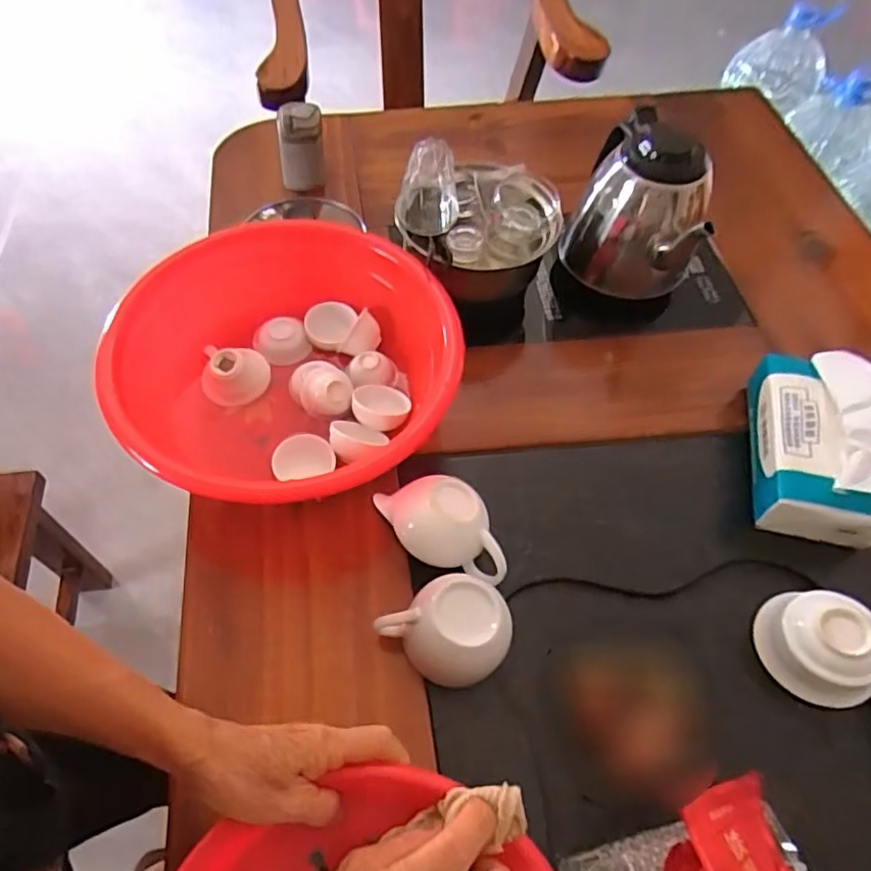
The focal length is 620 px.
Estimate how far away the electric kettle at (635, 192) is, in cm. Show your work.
Endpoints: (685, 132), (606, 296)
Real size: about 18.7 cm
Apparent size = sqrt((685 - 606)^2 + (296 - 132)^2) = 182 px
Depth = focal length * real size / apparent size = 620 * 18.7 / 182 = 63.7 cm
